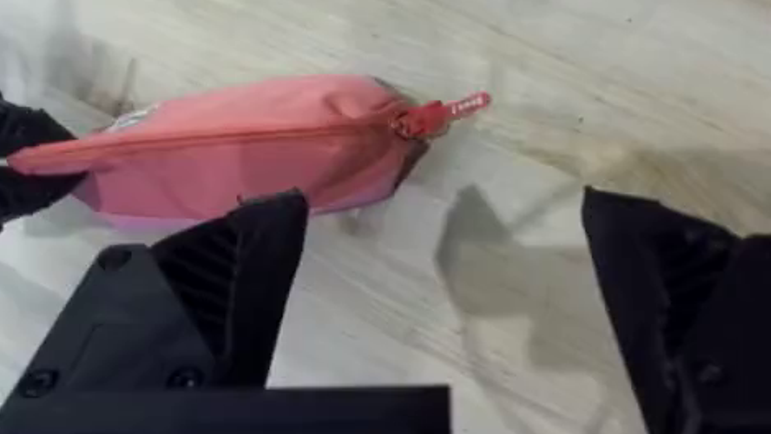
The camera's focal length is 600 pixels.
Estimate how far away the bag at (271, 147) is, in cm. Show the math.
Actual span: about 23.6 cm
Edges: (14, 168), (438, 134)
Span in the image = sqrt((438 - 14)^2 + (168 - 134)^2) = 425 px
Distance from the camera = focal length * actual span / span in the image = 600 * 23.6 / 425 = 33.3 cm
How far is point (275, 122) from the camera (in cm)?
31.4
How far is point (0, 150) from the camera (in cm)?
33.1
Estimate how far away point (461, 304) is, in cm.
36.7
